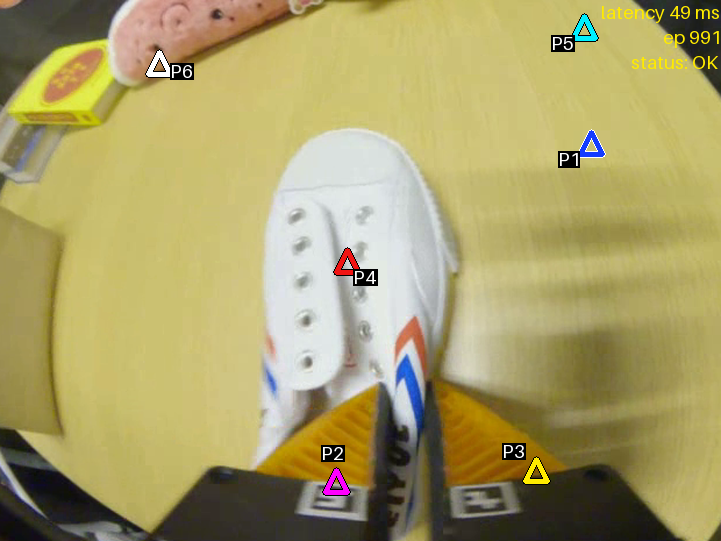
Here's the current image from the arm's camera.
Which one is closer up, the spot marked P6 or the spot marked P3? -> The spot marked P3 is closer.
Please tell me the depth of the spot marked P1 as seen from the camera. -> It's roughly 170 mm from the lens.
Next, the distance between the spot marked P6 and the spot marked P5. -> About 473 mm, straight-line.
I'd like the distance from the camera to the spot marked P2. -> 87 mm or so.
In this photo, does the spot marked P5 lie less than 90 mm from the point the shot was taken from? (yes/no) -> no
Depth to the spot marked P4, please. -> It's about 161 mm away.
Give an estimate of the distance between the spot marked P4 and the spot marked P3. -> Close to 118 mm.
